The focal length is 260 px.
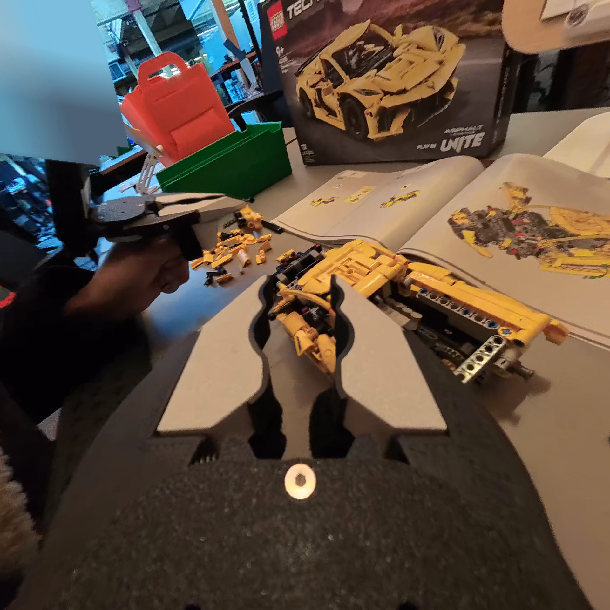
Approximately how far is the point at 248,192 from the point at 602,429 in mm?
619

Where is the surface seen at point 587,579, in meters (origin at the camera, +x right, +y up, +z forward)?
(0.122, -0.118, 0.110)

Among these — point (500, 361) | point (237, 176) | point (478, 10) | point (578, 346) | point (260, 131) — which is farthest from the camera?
point (260, 131)

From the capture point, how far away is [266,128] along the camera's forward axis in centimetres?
60.0

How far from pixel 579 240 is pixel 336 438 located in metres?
0.264

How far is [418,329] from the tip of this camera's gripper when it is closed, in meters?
0.089

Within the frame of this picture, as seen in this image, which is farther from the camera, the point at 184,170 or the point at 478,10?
the point at 184,170

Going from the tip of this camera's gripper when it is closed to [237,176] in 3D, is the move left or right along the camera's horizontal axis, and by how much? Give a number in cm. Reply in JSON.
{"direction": "left", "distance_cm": 14.3}

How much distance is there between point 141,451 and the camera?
0.191ft

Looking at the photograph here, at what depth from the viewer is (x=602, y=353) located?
6.43 inches

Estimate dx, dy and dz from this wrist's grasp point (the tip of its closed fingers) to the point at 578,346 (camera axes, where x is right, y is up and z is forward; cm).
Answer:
(18.3, -4.3, 1.9)

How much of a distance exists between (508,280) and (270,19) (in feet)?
1.903

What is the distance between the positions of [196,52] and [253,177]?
642.9cm

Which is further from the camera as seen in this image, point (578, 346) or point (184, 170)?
point (184, 170)

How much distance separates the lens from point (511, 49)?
298 millimetres

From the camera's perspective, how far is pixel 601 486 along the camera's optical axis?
0.127 m

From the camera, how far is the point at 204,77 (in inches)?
35.27

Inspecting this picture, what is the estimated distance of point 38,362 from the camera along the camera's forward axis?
0.853 feet

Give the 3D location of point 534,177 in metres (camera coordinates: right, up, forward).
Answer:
(0.235, 0.131, 0.262)

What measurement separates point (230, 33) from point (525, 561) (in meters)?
6.072

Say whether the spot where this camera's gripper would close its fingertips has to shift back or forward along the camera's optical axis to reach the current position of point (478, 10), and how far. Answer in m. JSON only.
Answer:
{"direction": "forward", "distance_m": 0.131}

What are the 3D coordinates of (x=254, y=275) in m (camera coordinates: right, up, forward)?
(-0.071, 0.041, 0.363)

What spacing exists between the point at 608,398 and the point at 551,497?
69 millimetres

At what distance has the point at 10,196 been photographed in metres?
3.295

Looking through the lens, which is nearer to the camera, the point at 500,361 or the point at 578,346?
the point at 500,361

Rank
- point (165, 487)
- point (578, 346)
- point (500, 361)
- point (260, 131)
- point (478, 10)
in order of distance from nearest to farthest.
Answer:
point (165, 487) → point (500, 361) → point (578, 346) → point (478, 10) → point (260, 131)

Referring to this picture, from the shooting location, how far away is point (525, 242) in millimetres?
226
